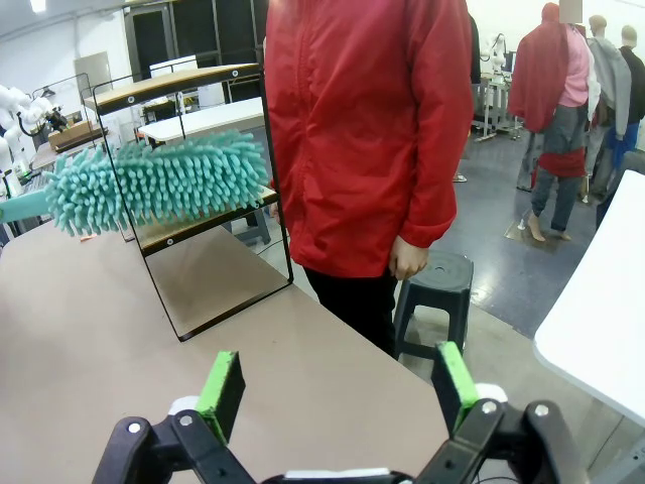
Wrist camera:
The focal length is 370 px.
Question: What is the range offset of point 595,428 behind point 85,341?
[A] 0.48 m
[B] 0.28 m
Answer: [A] 0.48 m

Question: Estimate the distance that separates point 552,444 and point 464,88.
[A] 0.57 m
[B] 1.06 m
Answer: [A] 0.57 m

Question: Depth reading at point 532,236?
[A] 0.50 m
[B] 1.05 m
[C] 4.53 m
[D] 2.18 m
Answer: [D] 2.18 m

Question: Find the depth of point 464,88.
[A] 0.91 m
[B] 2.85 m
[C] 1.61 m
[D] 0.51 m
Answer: [D] 0.51 m

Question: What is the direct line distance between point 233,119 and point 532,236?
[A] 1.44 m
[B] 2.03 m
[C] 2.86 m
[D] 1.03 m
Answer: [B] 2.03 m

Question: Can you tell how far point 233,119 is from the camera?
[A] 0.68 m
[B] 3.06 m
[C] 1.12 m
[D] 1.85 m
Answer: [D] 1.85 m

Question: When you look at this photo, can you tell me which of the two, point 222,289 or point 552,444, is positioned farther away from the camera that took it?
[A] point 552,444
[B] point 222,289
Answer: [B] point 222,289

